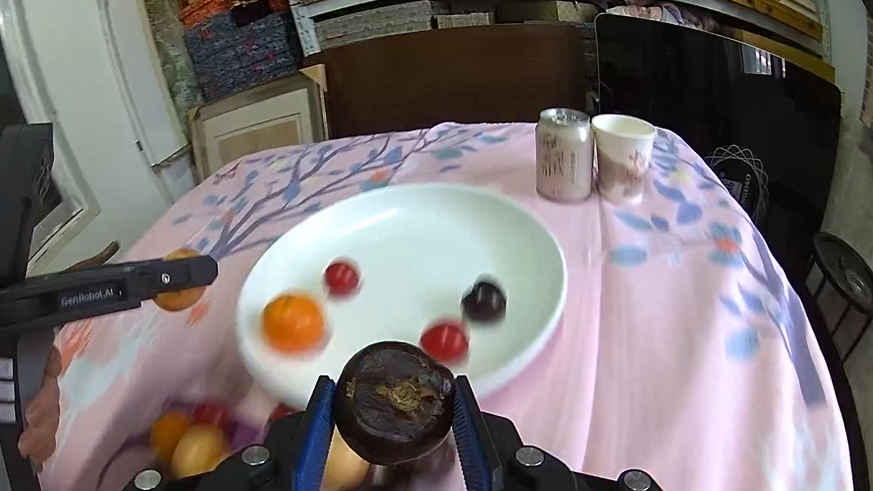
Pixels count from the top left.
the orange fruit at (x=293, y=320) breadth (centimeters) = 4.6
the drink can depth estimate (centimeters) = 31.6
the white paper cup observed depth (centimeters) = 28.8
